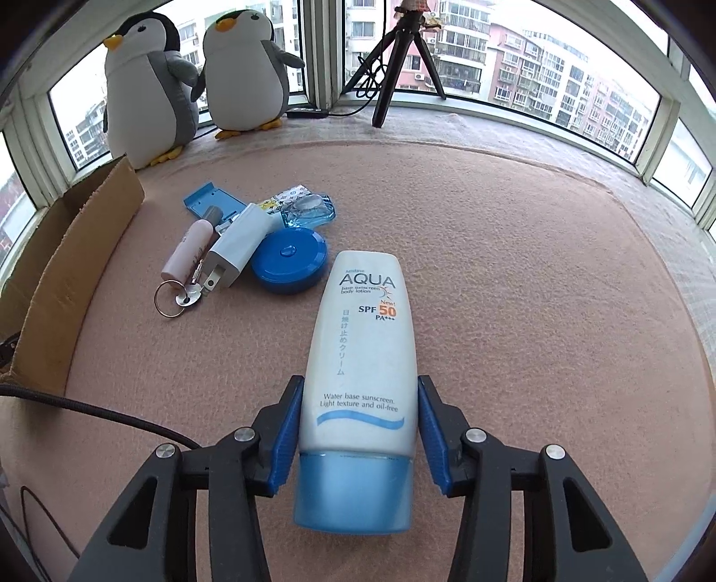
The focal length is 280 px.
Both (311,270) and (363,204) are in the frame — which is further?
(363,204)

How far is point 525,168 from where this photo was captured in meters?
0.275

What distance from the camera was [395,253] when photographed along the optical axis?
183 millimetres

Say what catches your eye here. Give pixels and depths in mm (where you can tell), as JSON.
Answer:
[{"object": "white charger", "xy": [235, 246], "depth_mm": 145}, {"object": "round blue case", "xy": [289, 260], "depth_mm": 161}, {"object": "black tripod", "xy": [398, 67]}, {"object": "blue card holder", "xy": [210, 202]}, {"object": "white AQUA sunscreen tube", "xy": [363, 358], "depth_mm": 101}, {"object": "blue clear case", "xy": [309, 208]}]

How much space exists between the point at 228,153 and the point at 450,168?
27.0 centimetres

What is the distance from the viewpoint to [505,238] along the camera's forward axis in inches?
7.71

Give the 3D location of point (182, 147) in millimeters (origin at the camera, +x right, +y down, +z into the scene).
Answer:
(-289, -267, 324)

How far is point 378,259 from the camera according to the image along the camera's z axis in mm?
138

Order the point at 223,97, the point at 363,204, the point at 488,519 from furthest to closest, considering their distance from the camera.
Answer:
the point at 223,97, the point at 363,204, the point at 488,519

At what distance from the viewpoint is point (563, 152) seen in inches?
13.84

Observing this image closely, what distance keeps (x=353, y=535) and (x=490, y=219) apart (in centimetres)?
24.2

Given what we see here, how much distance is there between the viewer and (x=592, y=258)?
0.190m

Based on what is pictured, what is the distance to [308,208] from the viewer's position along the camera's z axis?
0.186 m

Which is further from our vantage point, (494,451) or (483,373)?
(483,373)

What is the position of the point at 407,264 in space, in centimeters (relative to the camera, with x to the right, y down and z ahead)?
(3.1, -3.0, 17.7)

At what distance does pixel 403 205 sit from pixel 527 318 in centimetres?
13.0

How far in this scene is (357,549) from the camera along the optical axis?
9.1cm

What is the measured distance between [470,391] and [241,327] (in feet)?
0.436
